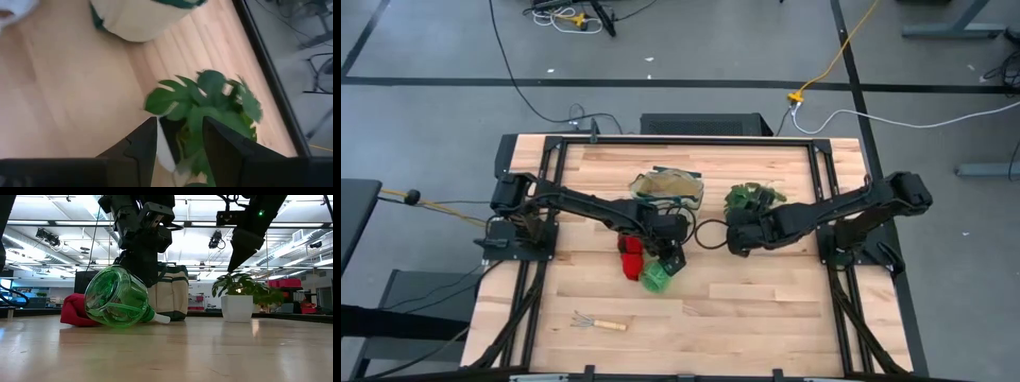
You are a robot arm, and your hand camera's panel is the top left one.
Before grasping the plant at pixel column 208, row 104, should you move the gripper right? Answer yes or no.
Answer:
Yes
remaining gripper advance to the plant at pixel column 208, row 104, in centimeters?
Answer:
Approximately 3 cm
